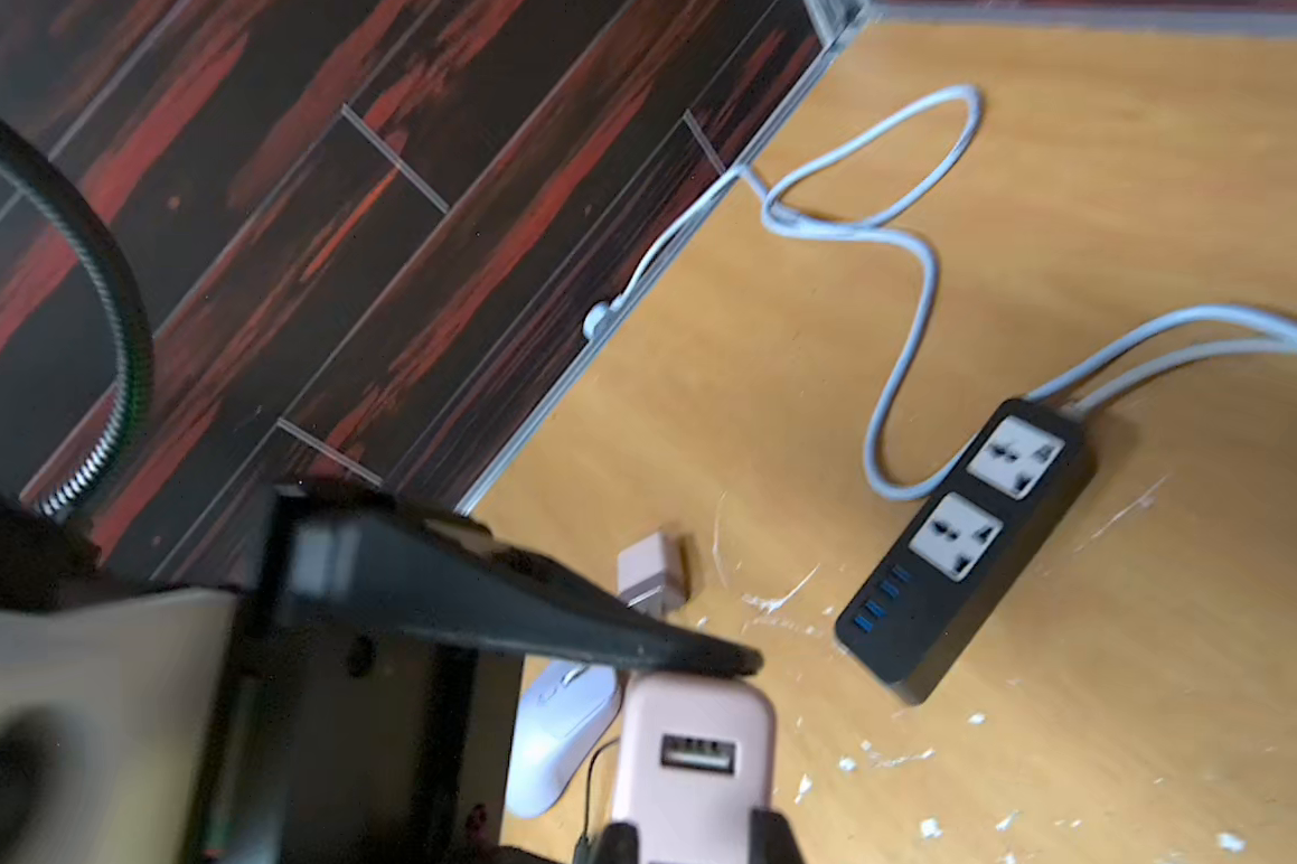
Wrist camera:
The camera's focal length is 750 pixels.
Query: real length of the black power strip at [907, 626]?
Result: Around 155mm long.
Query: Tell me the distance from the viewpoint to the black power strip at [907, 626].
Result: About 377mm from the camera.
